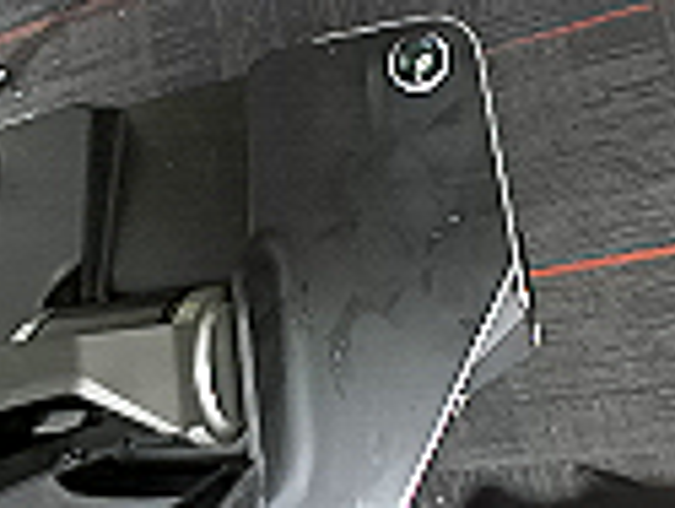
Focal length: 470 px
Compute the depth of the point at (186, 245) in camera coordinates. 0.481 meters
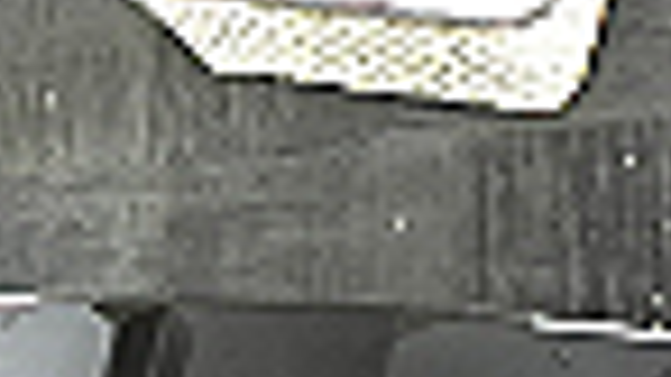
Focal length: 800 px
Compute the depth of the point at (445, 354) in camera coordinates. 0.457 meters
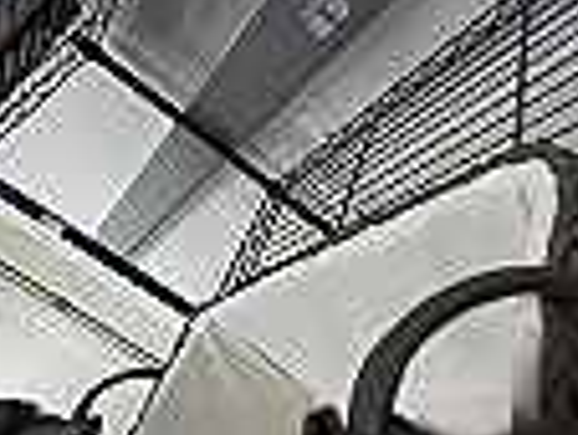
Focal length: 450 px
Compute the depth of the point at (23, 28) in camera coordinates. 0.558 meters
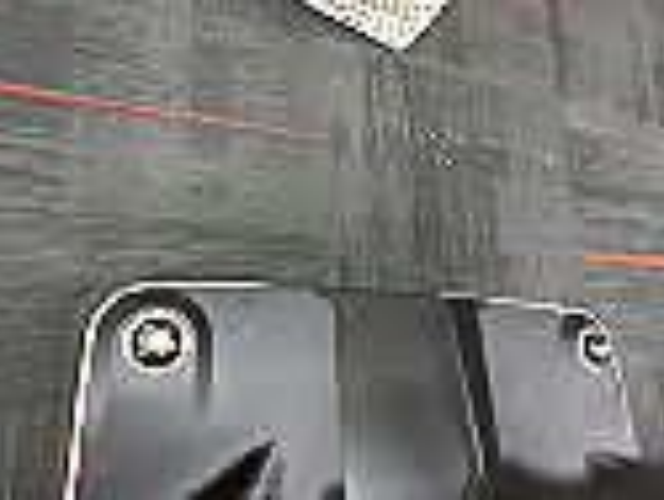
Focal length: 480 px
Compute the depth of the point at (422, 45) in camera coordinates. 0.995 meters
